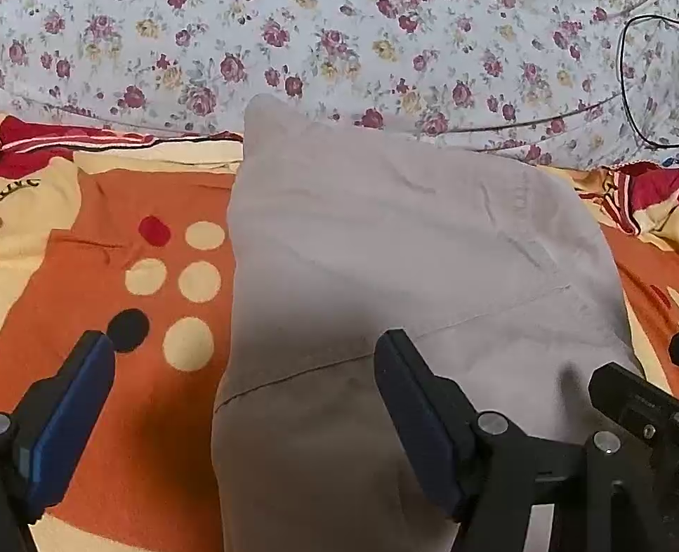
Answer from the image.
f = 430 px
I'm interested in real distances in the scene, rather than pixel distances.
So how far is the point at (567, 55) from the point at (67, 300)?

Around 62.1 centimetres, point to point.

Which is closer: the point at (423, 475), the point at (506, 361)?

It looks like the point at (423, 475) is nearer.

What depth does the camera see the point at (332, 276) at?

Its depth is about 20.1 centimetres.

Based on this photo, what's the distance between the point at (597, 295) and the point at (332, 276)?

Estimated: 15.0 centimetres.

Give me the depth of the point at (597, 295).

Maybe 21.1 centimetres.

